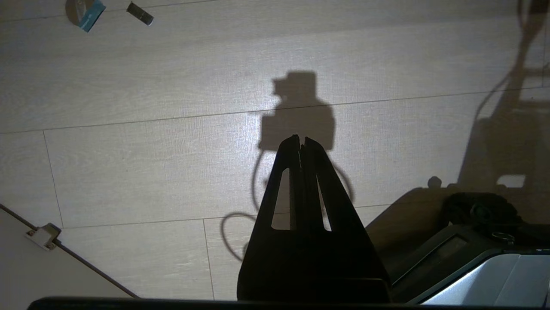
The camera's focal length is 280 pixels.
Need depth of the bracket at column 43, row 236 from the camera. [inches] Tell me briefly.
The distance between the lens and the bracket at column 43, row 236 is 22.6 inches.
Under 40 inches from the camera, point column 536, row 132? (yes/no)
Yes.
Where along the depth axis is point column 105, row 233, counting from the camera? [inches] Tell me briefly.
The camera is separated from point column 105, row 233 by 22.4 inches.
Tell me how far it is between the bracket at column 43, row 236 and point column 105, row 233. [inches] Tell me briefly.
Straight-line distance, the bracket at column 43, row 236 to point column 105, row 233: 5.3 inches.
Camera-to-point column 285, row 62 range? [inches] Tell me briefly.
The depth of point column 285, row 62 is 19.9 inches.
Give me the depth of point column 23, row 91. [inches] Tell me briefly.
The distance between the lens and point column 23, row 91 is 20.7 inches.
What distance separates point column 493, row 102 from the camera? [inches] Tell me briefly.
Point column 493, row 102 is at a depth of 20.1 inches.
Where along the depth axis is point column 58, row 189, counting from the camera? [inches] Tell me briefly.
Along the camera's viewing axis, point column 58, row 189 is 21.9 inches out.
